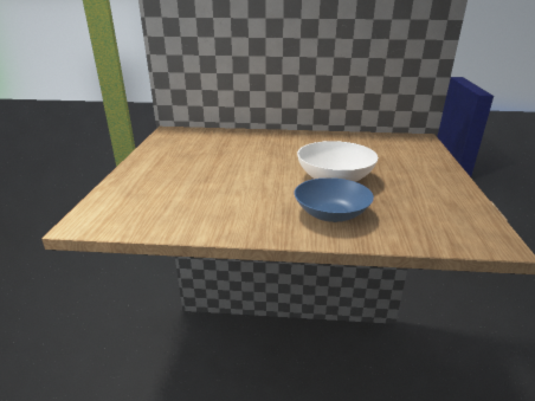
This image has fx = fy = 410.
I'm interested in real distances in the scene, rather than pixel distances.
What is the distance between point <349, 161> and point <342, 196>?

21.0 centimeters

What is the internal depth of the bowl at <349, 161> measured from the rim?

6.3 centimeters

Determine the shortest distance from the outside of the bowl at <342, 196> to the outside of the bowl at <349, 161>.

0.9 centimeters

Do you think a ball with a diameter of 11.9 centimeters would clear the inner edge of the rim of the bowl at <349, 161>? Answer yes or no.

Yes

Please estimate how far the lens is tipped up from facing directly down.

63 degrees

